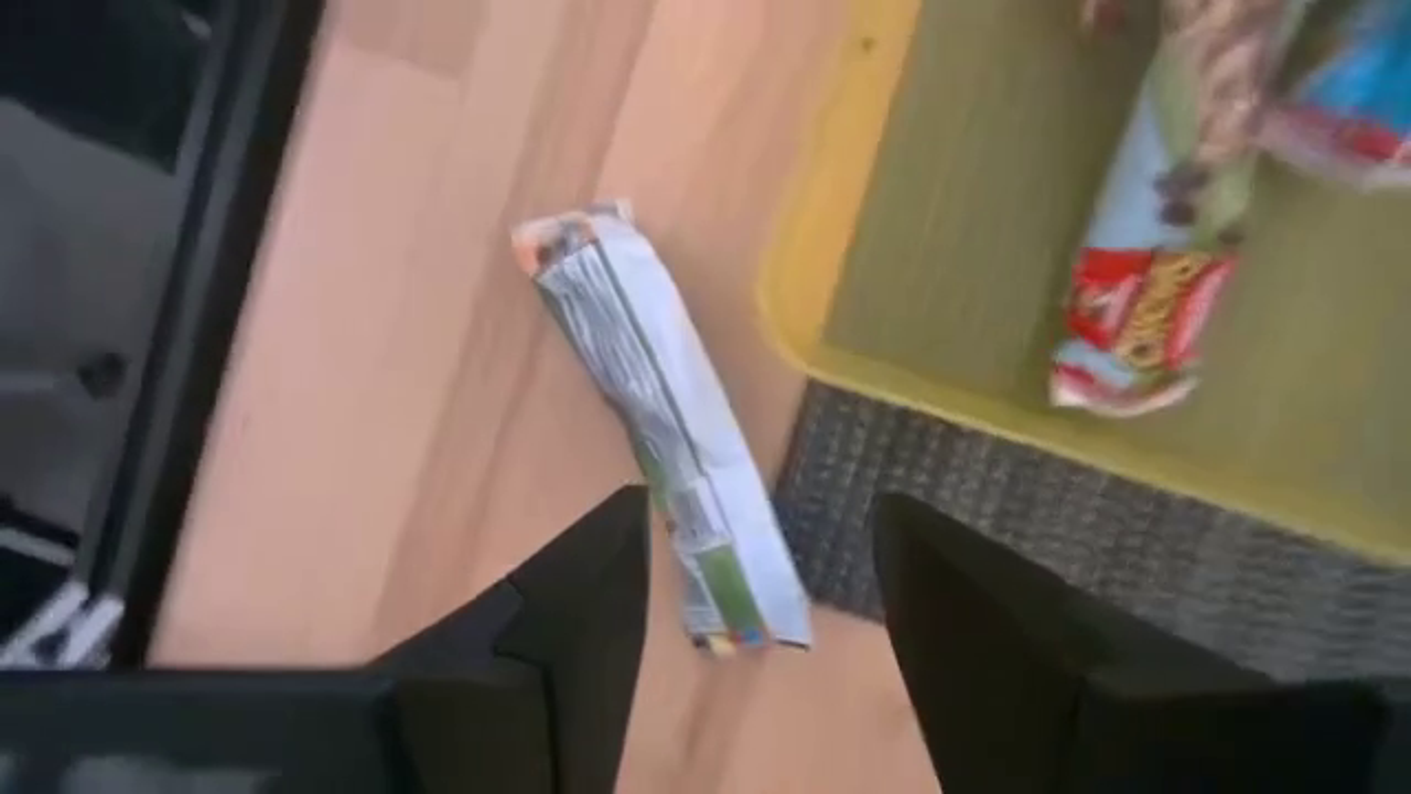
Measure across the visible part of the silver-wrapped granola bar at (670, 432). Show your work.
True size ≈ 13.7 cm
Edges: (570, 213), (765, 640)
Apparent size = sqrt((765 - 570)^2 + (640 - 213)^2) = 469 px
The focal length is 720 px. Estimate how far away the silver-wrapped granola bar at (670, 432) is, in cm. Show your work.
Depth = focal length * true size / apparent size = 720 * 13.7 / 469 = 21.0 cm
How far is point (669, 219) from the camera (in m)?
0.212
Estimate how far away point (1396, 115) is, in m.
0.170
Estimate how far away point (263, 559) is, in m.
0.231
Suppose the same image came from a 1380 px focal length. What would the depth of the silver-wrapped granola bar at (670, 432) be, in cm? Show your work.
Depth = focal length * true size / apparent size = 1380 * 13.7 / 469 = 40.3 cm
